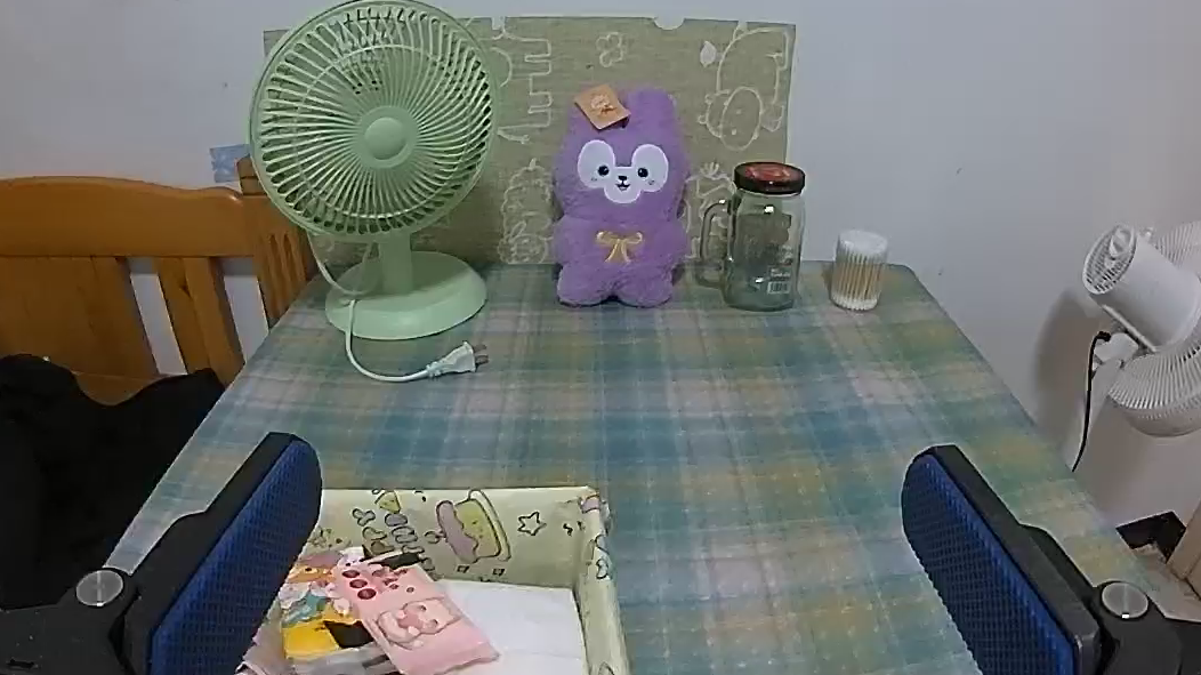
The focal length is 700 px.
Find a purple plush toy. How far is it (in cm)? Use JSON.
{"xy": [621, 241], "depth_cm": 69.8}
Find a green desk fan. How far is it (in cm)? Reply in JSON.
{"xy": [373, 103], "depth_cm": 54.1}
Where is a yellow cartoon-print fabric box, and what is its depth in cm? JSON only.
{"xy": [520, 536], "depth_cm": 33.4}
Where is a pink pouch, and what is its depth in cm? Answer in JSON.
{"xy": [405, 612], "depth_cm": 26.2}
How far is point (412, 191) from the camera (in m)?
0.586
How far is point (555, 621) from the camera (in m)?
0.277
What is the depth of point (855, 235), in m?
0.713
